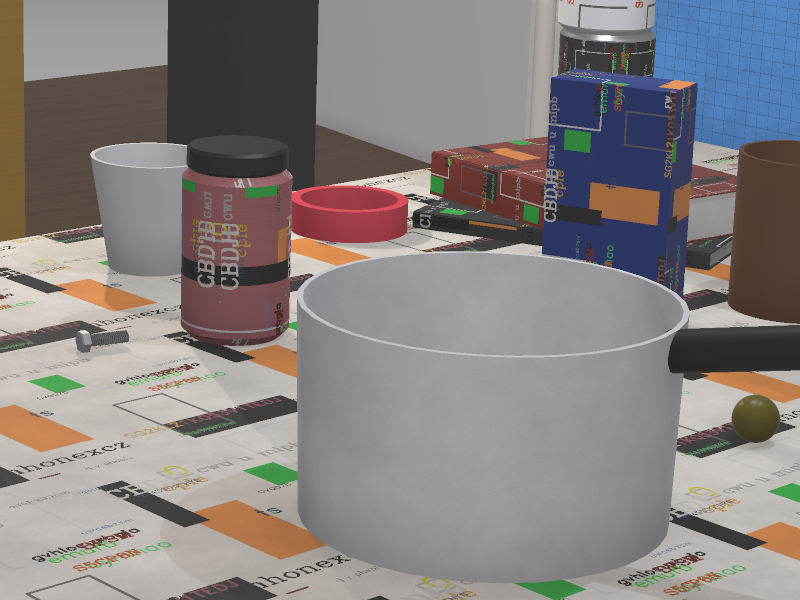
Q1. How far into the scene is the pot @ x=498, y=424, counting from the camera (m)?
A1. around 1.10 m

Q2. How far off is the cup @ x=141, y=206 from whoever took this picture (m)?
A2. around 1.62 m

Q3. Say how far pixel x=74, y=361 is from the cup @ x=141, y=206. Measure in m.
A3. around 0.21 m

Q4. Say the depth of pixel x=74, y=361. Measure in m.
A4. around 1.45 m

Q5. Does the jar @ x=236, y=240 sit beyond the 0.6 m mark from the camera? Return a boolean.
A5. true

